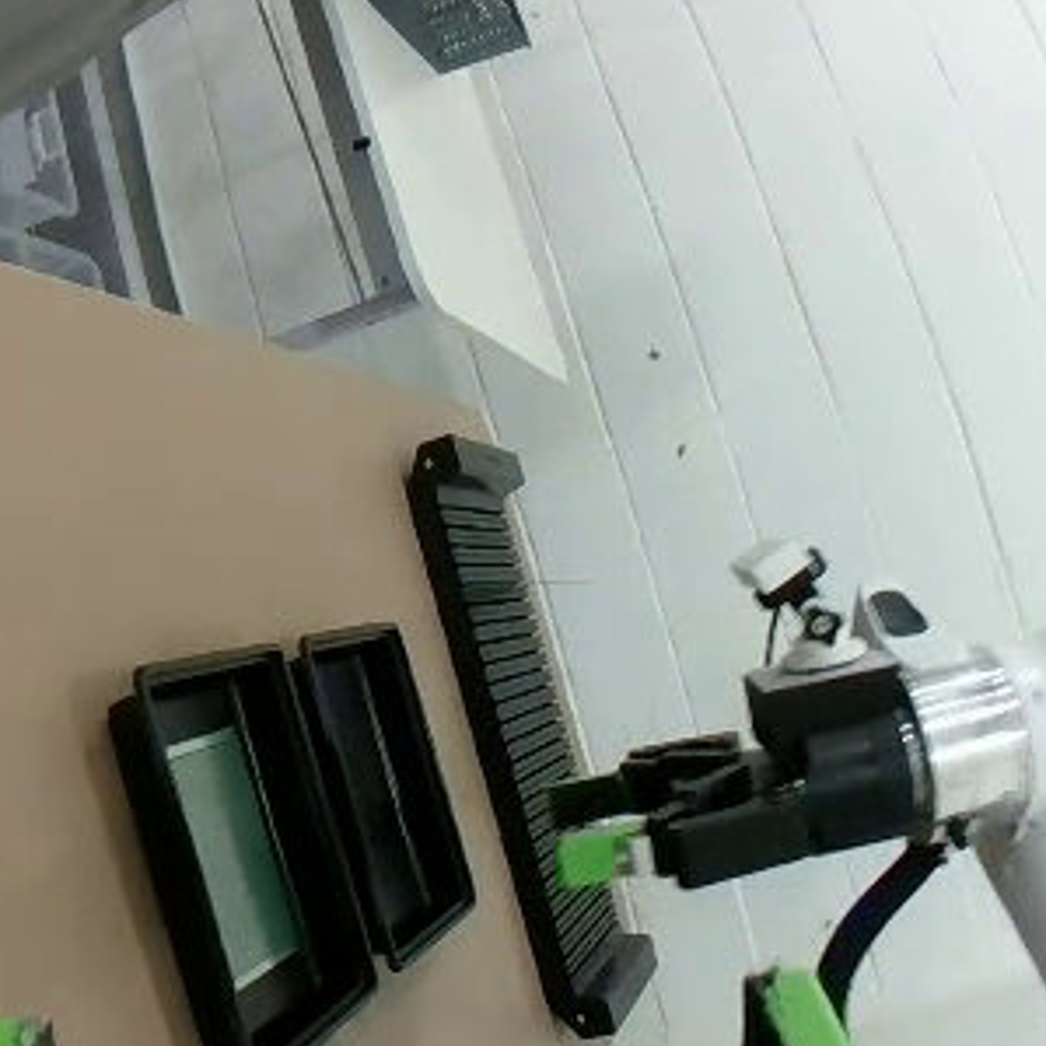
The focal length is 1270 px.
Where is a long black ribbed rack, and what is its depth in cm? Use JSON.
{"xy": [596, 963], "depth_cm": 99.5}
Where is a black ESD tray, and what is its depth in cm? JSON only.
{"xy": [400, 788], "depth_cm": 78.2}
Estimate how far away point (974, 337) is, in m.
1.849
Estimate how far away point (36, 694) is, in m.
0.497
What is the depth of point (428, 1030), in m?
0.740
